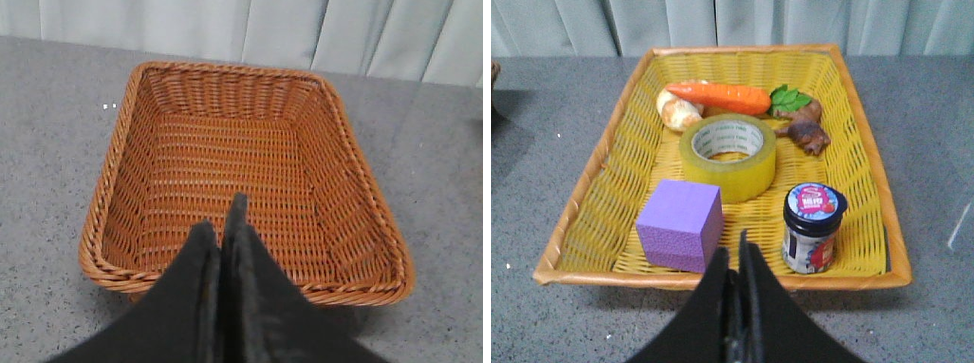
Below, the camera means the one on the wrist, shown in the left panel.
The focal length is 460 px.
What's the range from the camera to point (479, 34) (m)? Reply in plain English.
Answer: Point (479, 34) has a depth from the camera of 0.728m.
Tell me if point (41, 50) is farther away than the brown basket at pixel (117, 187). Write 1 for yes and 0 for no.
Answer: 1
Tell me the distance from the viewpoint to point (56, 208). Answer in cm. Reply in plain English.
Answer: Relative to the camera, point (56, 208) sits at a depth of 44.2cm.
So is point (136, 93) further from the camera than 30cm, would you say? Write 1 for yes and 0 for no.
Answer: 1
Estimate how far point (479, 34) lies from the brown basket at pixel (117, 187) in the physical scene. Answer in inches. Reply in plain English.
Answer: In the real scene, the brown basket at pixel (117, 187) and point (479, 34) are separated by 24.6in, point to point.
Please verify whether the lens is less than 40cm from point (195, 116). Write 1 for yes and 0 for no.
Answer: 0
